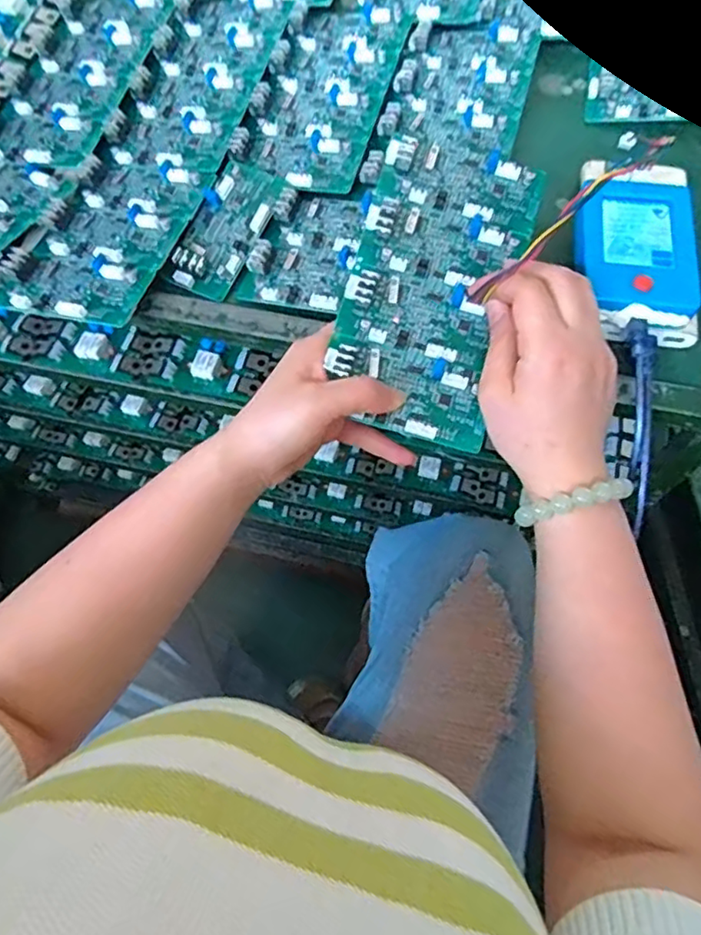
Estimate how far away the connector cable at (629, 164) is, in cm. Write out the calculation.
Edges: (480, 305), (648, 138)
Physical span ≈ 13.3 cm
Span in pixels = √((648 − 480)² + (305 − 138)²) = 237 px
Focal length ≈ 610 px
Distance = focal length × physical span ÷ span in pixels = 610 × 13.3 ÷ 237 = 34.2 cm
